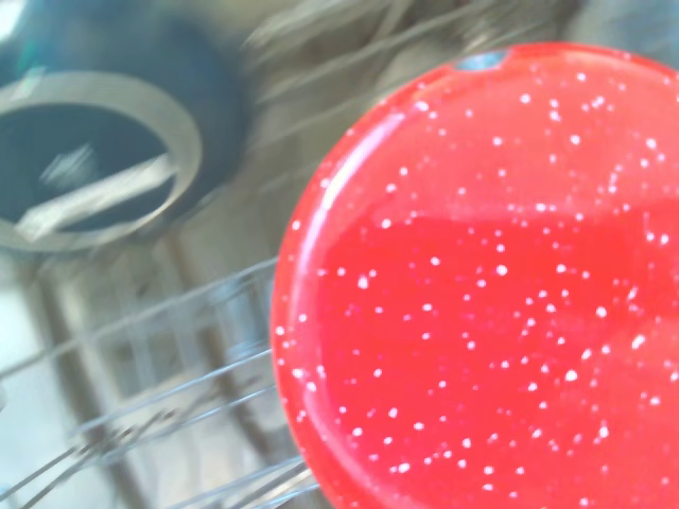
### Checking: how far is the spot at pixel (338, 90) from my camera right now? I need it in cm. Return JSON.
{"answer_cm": 44.2}

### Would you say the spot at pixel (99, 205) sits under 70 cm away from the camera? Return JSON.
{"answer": true}

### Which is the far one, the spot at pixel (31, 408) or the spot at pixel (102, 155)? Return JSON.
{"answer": "spot at pixel (31, 408)"}

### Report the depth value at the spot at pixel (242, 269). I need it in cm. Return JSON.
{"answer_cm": 45.4}

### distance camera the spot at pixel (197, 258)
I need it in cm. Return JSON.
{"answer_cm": 44.8}

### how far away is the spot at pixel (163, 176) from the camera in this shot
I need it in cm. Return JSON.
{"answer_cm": 37.7}

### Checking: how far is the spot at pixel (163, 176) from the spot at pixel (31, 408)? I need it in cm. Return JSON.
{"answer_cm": 31.7}

